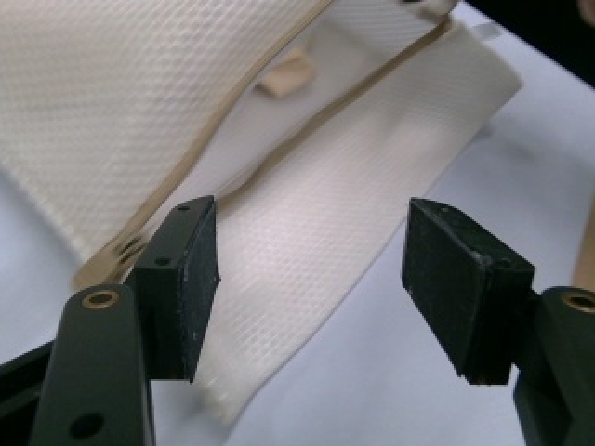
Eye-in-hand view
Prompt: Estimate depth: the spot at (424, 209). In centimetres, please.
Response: 9.9 centimetres

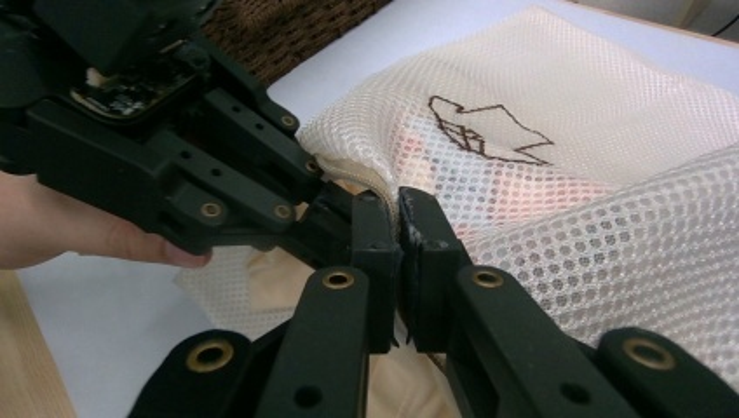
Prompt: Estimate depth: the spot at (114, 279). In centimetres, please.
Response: 26.2 centimetres

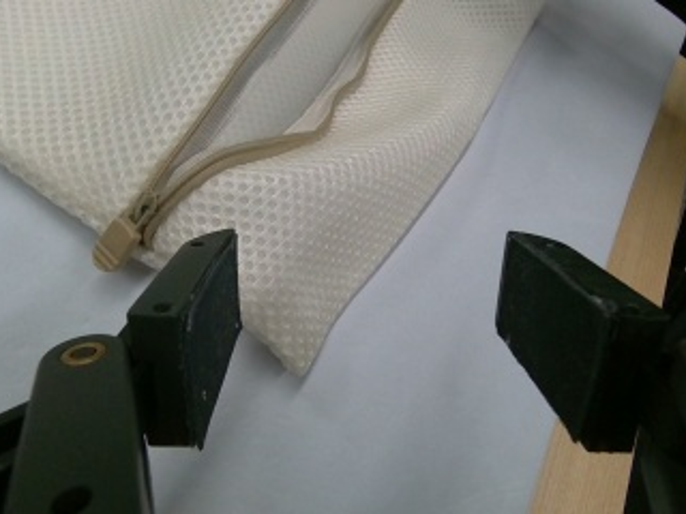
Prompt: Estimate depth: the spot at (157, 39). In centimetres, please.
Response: 16.4 centimetres

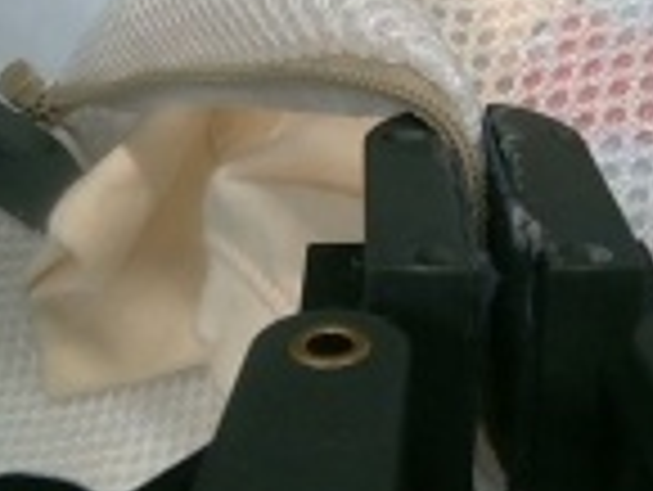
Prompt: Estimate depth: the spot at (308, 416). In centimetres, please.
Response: 6.7 centimetres

